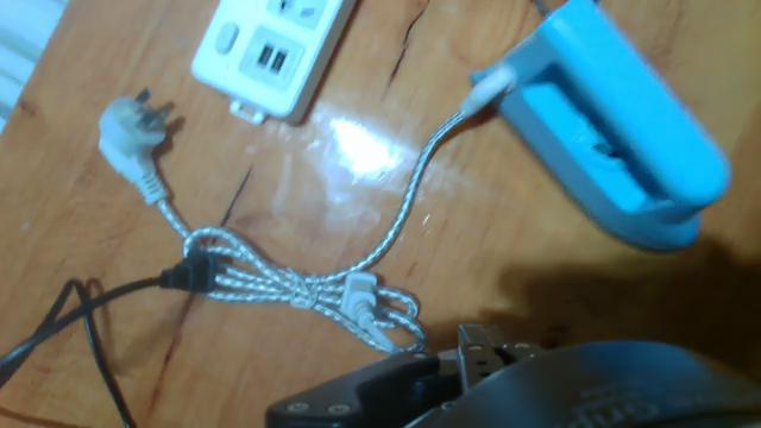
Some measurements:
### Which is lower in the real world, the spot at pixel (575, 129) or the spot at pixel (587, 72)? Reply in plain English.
The one that's lower is the spot at pixel (575, 129).

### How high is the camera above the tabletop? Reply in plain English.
The camera is 358 mm above the tabletop.

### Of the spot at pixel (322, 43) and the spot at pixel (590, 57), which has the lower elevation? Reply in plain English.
Of the spot at pixel (322, 43) and the spot at pixel (590, 57), the spot at pixel (322, 43) is lower.

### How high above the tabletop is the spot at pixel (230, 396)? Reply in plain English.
The spot at pixel (230, 396) is 0 mm above the tabletop.

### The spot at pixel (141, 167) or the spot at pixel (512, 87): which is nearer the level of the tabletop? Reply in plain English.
The one that's lower is the spot at pixel (141, 167).

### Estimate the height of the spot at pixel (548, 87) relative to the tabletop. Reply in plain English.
Relative to the tabletop, the height of the spot at pixel (548, 87) is 47 mm.

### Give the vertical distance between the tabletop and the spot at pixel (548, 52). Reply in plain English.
Measured up from the tabletop, the spot at pixel (548, 52) is at 81 mm.

